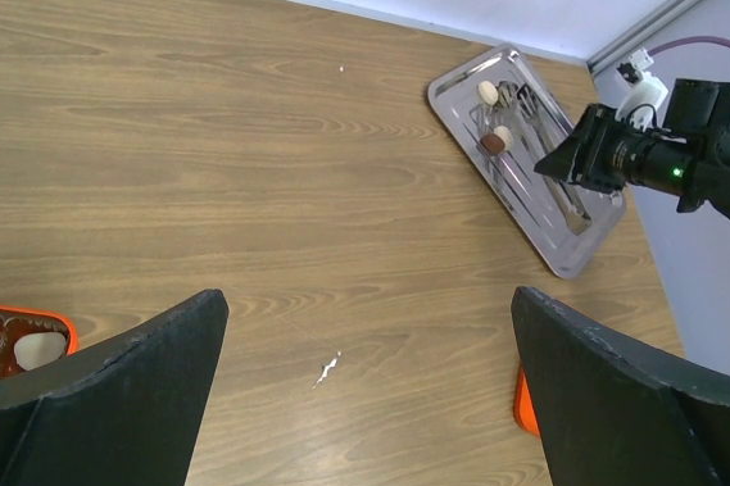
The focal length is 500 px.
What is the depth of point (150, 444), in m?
0.102
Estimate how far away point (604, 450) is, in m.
0.091
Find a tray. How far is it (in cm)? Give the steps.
Position in the image: (566, 222)
Opposite edges: (465, 65), (598, 247)
Apparent size = sqrt((598 - 465)^2 + (247 - 65)^2) = 225 px
True size ≈ 35.1 cm
Distance from the camera = focal length * true size / apparent size = 500 * 35.1 / 225 = 78.0 cm
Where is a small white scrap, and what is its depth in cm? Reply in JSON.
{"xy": [326, 369], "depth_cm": 51.7}
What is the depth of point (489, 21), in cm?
82.2
